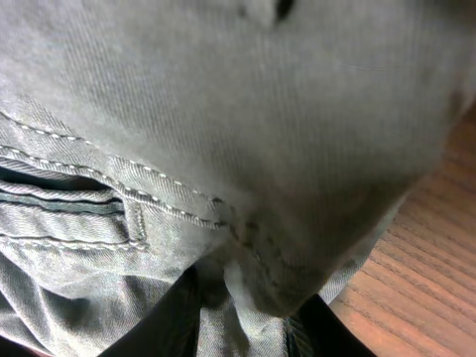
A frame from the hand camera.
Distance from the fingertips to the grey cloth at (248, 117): 0.052 m.
